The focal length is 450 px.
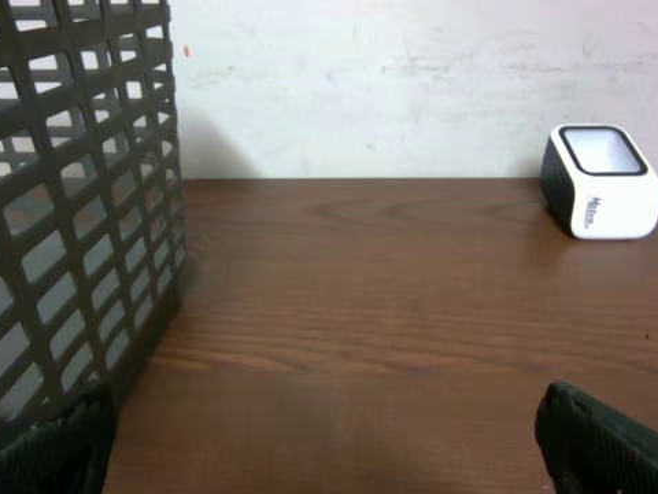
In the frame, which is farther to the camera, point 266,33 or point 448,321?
point 266,33

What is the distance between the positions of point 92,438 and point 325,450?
199 mm

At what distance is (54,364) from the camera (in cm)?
21.0

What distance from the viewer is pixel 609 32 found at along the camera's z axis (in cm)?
51.4

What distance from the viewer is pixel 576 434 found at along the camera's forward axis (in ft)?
0.269

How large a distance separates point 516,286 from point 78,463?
38.4cm

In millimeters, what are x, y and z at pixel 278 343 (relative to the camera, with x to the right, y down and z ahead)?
(-39, 75, 346)

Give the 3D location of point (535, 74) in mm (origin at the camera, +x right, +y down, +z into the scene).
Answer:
(250, -209, 540)

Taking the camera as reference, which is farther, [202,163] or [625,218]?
[202,163]

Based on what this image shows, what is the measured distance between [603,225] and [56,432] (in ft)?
1.655

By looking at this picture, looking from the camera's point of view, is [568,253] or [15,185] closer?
[15,185]

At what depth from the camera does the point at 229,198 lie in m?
0.574

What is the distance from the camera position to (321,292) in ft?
1.309

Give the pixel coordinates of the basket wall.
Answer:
[32,206]

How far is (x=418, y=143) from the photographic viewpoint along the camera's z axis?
58.7cm

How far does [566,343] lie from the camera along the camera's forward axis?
13.34 inches

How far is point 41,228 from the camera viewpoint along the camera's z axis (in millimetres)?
189

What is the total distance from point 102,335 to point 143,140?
12.4 centimetres

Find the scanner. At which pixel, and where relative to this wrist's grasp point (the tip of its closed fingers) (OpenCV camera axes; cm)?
[601,181], offset (26.8, -9.8, 34.1)
